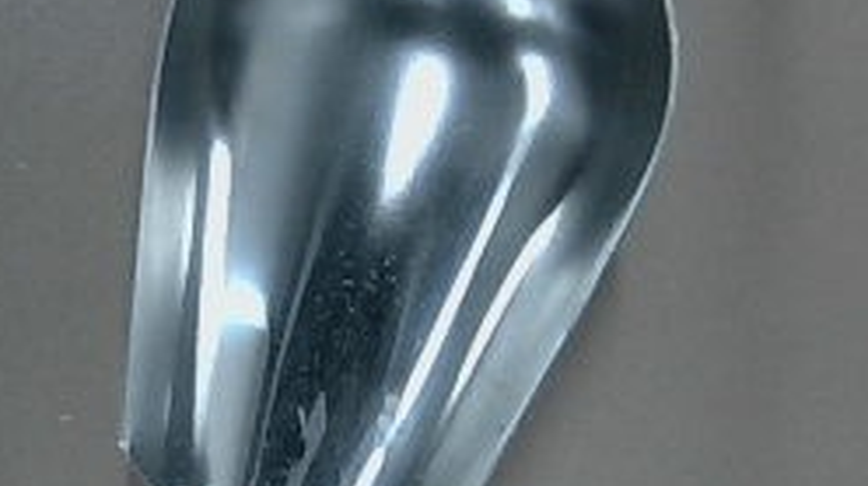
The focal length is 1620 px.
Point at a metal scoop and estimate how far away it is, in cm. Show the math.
Location: (414, 89)
Opposite edges: (174, 13), (665, 111)
Apparent size = sqrt((665 - 174)^2 + (111 - 13)^2) = 501 px
Real size: about 9.5 cm
Depth = focal length * real size / apparent size = 1620 * 9.5 / 501 = 30.7 cm
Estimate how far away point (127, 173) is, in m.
0.343
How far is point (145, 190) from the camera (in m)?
0.315
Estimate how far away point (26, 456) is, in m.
0.341
